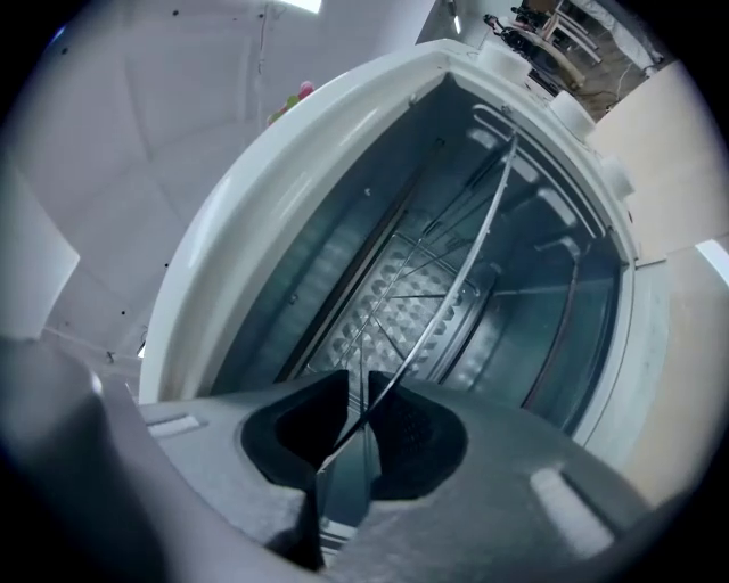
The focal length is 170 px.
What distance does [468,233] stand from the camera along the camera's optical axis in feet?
0.645

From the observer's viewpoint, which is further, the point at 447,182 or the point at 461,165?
the point at 447,182

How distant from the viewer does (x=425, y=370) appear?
273mm

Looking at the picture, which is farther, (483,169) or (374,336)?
(374,336)

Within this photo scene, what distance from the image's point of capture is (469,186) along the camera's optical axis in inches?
5.27

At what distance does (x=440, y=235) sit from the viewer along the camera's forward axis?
0.792ft

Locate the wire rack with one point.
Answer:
(456, 228)

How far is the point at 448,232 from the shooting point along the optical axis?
22.5 centimetres

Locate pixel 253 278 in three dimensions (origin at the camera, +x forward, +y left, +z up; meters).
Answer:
(0.046, 0.031, 0.003)

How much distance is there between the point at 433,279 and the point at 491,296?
0.102m

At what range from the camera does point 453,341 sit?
26.7cm

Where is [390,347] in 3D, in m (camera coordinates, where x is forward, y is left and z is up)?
(0.286, -0.050, -0.102)

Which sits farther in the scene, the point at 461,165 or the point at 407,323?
the point at 407,323

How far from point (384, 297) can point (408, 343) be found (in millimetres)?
90

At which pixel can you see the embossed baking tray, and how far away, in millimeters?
(393, 312), 291 millimeters

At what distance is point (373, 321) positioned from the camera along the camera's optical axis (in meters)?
0.291

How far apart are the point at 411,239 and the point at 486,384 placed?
246 millimetres

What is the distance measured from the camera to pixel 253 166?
3.9 cm

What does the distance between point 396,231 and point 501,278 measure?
0.621 ft
